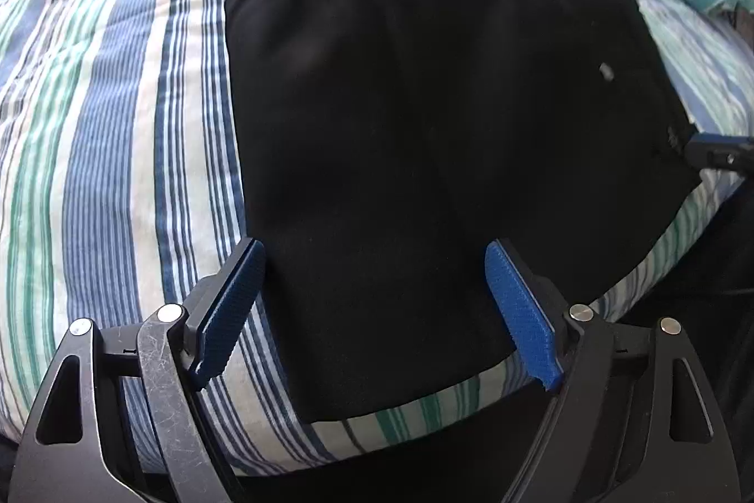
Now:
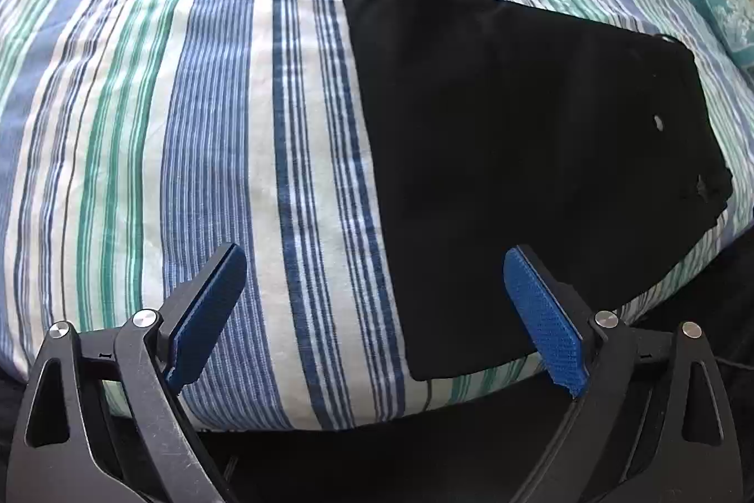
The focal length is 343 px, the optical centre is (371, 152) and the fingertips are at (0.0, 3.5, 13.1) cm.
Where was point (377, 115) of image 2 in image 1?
[246, 122]
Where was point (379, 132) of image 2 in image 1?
[248, 140]
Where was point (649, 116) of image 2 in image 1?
[593, 67]
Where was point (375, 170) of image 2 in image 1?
[243, 182]
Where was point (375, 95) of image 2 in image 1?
[245, 101]
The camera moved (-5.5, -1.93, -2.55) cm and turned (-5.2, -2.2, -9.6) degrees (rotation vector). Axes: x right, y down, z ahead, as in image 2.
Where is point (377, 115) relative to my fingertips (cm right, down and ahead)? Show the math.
In image 1: (246, 122)
Lens distortion: small
With the camera's turn undone = (246, 122) rotated by (5.2, 2.2, 9.6) degrees = (268, 72)
Parallax in x = 268 - 377 = -109 px
Pixels from centre = 268 - 371 = -103 px
Depth = (focal length * move right - pixels from centre * move ahead) / parallax = (343 * (-5.5) - (-103) * (-2.55)) / (-109) = (-1886.5 - 262.65) / (-109) = -2149.15 / (-109) = 19.7 cm
Right of the camera = (x - centre x) * depth / focal length = (377 - 371) * 19.7 / 343 = 0.3 cm
Down from the camera = (y - centre y) * depth / focal length = (115 - 152) * 19.7 / 343 = -2.1 cm
From the fingertips = (right, down, depth) - fingertips = (0.3, -2.1, 19.7) - (0.0, 3.5, 13.1) = (0.3, -5.6, 6.6) cm
Is that point where the fingertips would close? no
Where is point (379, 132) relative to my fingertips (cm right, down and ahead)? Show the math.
In image 1: (248, 140)
Lens distortion: small
With the camera's turn undone = (248, 140) rotated by (5.2, 2.2, 9.6) degrees = (268, 90)
Parallax in x = 268 - 379 = -111 px
Pixels from centre = 268 - 371 = -103 px
Depth = (focal length * move right - pixels from centre * move ahead) / parallax = (343 * (-5.5) - (-103) * (-2.55)) / (-111) = (-1886.5 - 262.65) / (-111) = -2149.15 / (-111) = 19.4 cm
Right of the camera = (x - centre x) * depth / focal length = (379 - 371) * 19.4 / 343 = 0.5 cm
Down from the camera = (y - centre y) * depth / focal length = (132 - 152) * 19.4 / 343 = -1.1 cm
From the fingertips = (right, down, depth) - fingertips = (0.5, -1.1, 19.4) - (0.0, 3.5, 13.1) = (0.5, -4.6, 6.3) cm
Is that point where the fingertips would close? no
